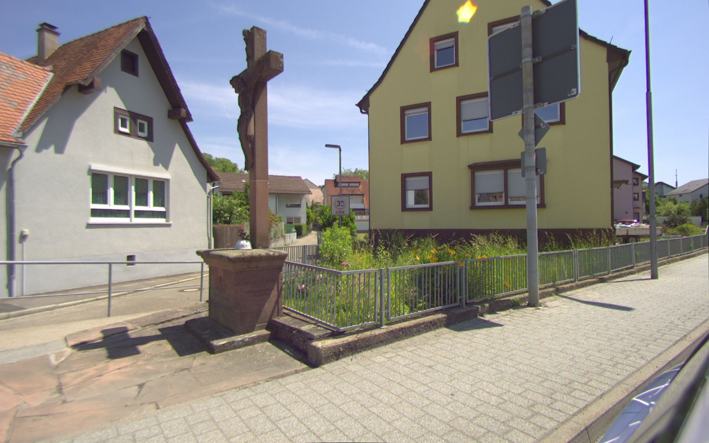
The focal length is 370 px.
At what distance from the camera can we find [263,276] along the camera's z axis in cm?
1428

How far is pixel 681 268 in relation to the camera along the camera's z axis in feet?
33.7

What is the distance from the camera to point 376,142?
54.3 feet

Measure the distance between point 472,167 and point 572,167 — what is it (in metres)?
3.33

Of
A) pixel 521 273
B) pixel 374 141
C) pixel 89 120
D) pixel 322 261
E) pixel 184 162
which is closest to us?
pixel 521 273

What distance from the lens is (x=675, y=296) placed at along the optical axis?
6.54 meters

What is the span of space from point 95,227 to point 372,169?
35.2 ft

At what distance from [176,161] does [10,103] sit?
204 inches

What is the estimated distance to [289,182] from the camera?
59167 mm

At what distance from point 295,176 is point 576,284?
188 ft

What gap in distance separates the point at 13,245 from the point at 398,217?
1287cm

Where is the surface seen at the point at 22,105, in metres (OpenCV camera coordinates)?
(-9.98, -3.28, 11.18)

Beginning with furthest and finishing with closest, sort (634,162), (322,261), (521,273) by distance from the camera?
(634,162) → (322,261) → (521,273)

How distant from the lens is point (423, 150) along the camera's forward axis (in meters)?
15.5

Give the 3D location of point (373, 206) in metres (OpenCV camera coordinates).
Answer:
(1.10, -0.46, 16.62)

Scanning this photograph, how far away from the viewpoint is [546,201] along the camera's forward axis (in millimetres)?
13077

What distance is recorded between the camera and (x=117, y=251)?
12.7 meters

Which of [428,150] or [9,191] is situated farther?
[428,150]

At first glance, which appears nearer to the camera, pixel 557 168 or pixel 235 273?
pixel 557 168

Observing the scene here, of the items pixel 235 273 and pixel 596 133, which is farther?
pixel 235 273

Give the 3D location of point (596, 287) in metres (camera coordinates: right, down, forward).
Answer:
(4.93, 1.35, 7.31)

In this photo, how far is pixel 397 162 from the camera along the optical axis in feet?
52.8

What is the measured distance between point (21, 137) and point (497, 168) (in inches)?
606
